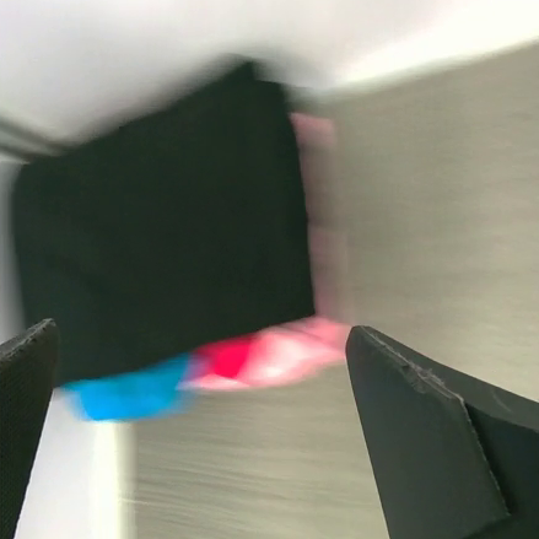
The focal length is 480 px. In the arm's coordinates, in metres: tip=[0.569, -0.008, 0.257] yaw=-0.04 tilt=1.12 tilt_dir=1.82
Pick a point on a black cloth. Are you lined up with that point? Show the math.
Black cloth: at (161, 231)
Going straight down, the gripper lands at: (372, 347)
Offset right in the picture ≈ -0.135 m
Offset up in the picture ≈ 0.087 m
Picture right, in the arm's axes = (cos(yaw), sin(yaw)) = (cos(-0.04), sin(-0.04)) = (0.999, -0.040)
Picture up, in the arm's axes = (-sin(yaw), cos(yaw)) = (0.040, 0.999)
Move = offset right × picture right + offset up × picture up = -0.135 × (0.999, -0.040) + 0.087 × (0.040, 0.999) = (-0.131, 0.092) m
Target = tip + move = (0.569, -0.008) + (-0.131, 0.092) = (0.438, 0.084) m
Distance to move = √((-0.131)² + 0.092²) = 0.160 m
Lined up (within 0.02 m)? 0.160 ≥ 0.02, so no
